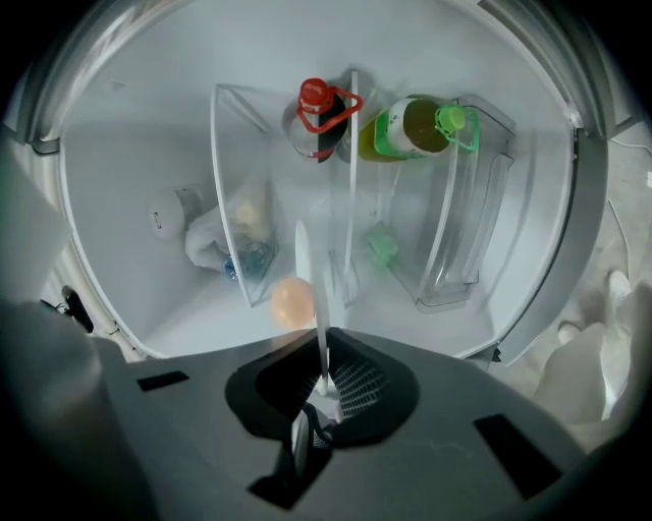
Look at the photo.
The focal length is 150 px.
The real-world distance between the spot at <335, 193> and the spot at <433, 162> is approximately 11.2 inches.
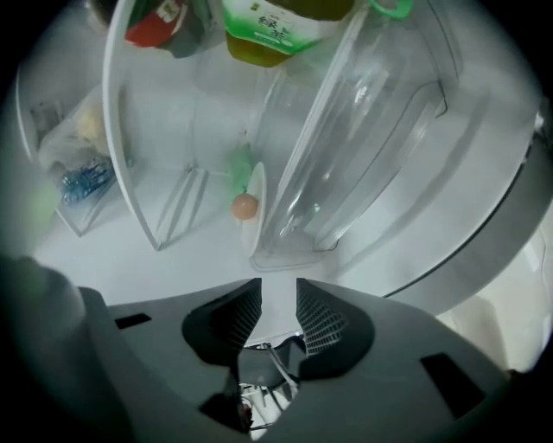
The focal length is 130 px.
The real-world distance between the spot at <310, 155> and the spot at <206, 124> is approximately 12.7 inches.
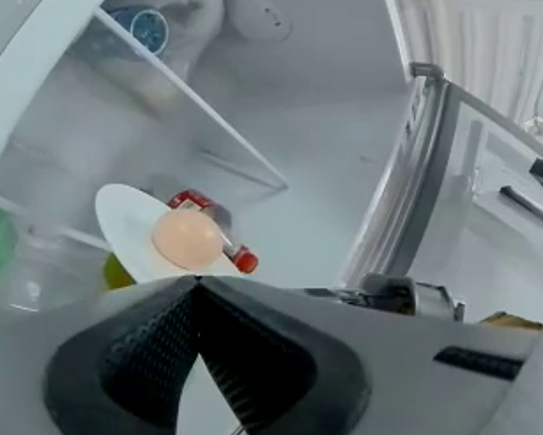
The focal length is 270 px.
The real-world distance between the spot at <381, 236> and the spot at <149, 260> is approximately 12.8 inches.
